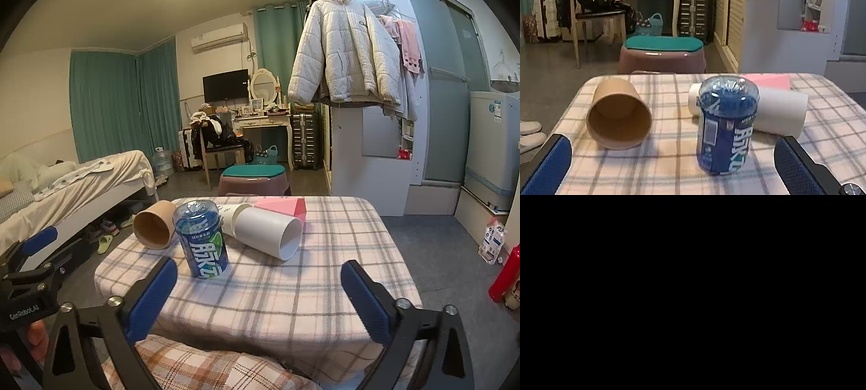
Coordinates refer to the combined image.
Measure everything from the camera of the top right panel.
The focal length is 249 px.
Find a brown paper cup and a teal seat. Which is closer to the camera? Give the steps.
Brown paper cup: pixel (619, 115), depth ≈ 39.7 cm
Teal seat: pixel (665, 44), depth ≈ 97.8 cm
Depths: 39.7 < 97.8
Closer to the camera: brown paper cup
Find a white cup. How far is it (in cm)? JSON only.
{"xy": [778, 111], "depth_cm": 32.9}
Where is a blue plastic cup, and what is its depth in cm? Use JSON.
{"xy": [727, 125], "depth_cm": 26.0}
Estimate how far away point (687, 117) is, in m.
0.414
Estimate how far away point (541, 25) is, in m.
2.630
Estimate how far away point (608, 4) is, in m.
1.896
